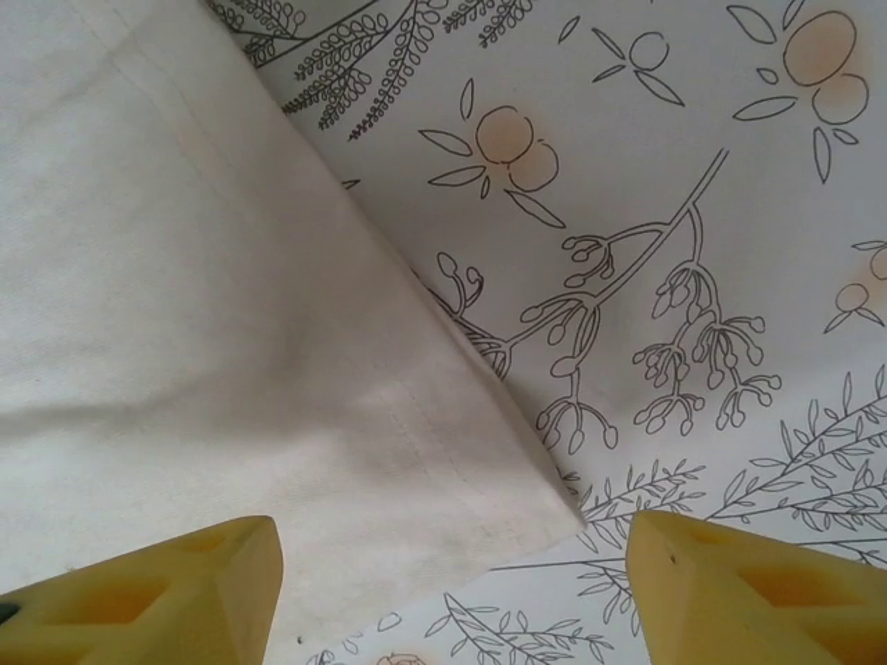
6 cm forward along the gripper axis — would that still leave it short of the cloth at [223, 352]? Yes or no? no
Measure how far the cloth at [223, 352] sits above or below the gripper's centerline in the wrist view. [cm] up: 2.0 cm
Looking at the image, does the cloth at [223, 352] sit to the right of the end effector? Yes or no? no
